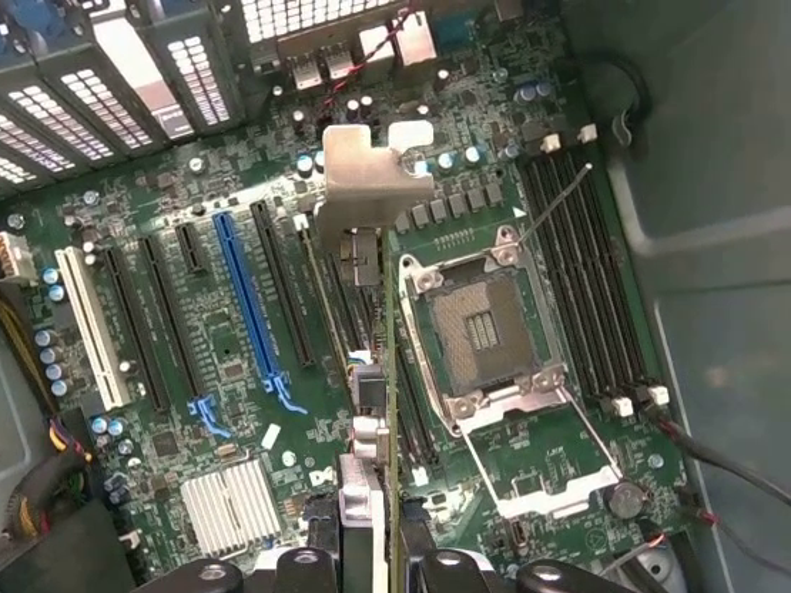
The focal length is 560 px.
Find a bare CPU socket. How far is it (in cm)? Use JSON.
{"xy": [485, 328], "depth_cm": 30.4}
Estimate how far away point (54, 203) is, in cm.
29.5
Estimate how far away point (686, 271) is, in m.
0.272
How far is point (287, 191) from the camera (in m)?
0.299
